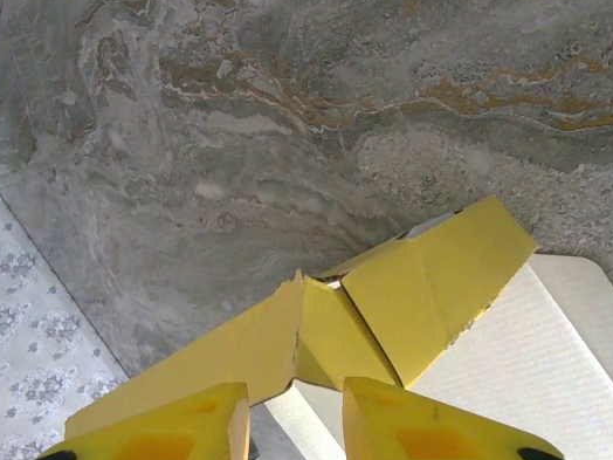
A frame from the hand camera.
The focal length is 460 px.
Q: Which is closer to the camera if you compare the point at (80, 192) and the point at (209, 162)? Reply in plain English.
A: It looks like the point at (209, 162) is nearer.
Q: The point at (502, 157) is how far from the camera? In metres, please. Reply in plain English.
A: It's about 0.202 metres away.
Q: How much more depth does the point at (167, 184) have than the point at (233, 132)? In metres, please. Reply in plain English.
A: Something like 0.074 metres.
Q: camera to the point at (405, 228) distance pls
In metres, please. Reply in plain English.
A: I'd estimate 0.251 metres.
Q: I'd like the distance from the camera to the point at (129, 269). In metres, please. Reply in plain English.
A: Depth: 0.495 metres.
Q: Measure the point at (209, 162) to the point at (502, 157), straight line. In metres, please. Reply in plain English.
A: My estimate is 0.198 metres.
